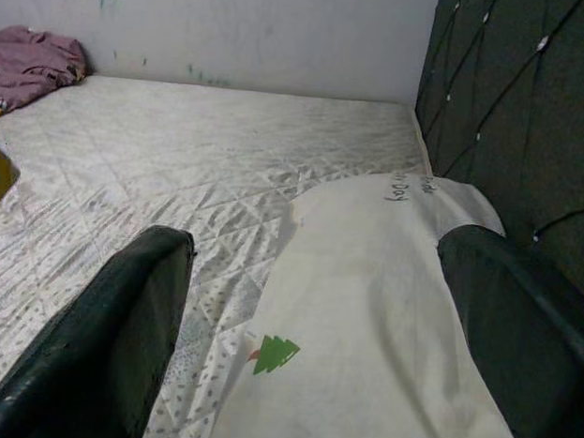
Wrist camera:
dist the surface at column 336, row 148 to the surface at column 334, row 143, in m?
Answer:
They're about 0.035 meters apart.
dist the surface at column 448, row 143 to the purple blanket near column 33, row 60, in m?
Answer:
They're about 1.427 meters apart.
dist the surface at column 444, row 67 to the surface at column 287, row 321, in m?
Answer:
They're about 0.840 meters apart.
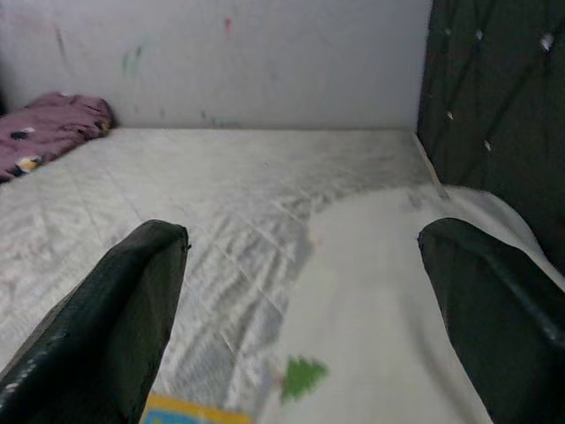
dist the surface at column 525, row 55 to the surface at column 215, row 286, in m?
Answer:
They're about 0.587 meters apart.
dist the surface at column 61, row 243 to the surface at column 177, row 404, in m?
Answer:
They're about 0.504 meters apart.
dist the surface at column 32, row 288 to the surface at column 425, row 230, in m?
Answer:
They're about 0.732 meters apart.
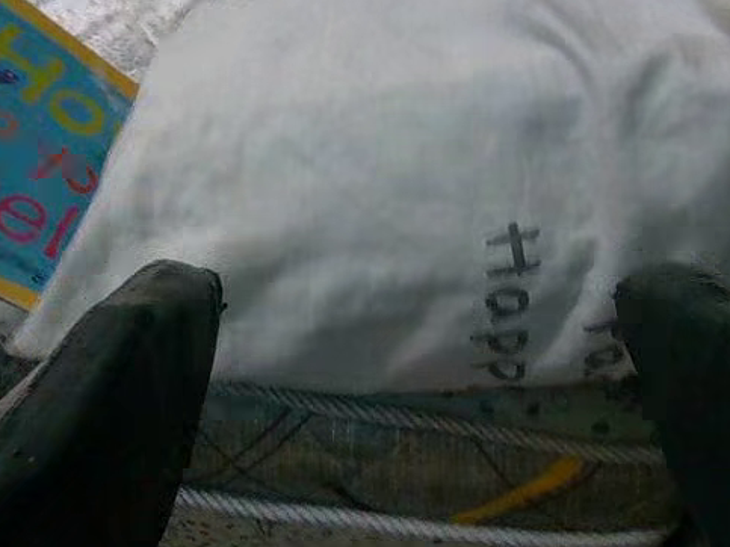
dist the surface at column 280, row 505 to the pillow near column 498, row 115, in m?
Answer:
They're about 0.227 meters apart.
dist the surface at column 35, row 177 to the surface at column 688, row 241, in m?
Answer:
They're about 0.293 meters apart.
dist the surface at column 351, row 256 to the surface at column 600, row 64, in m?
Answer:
They're about 0.105 meters apart.
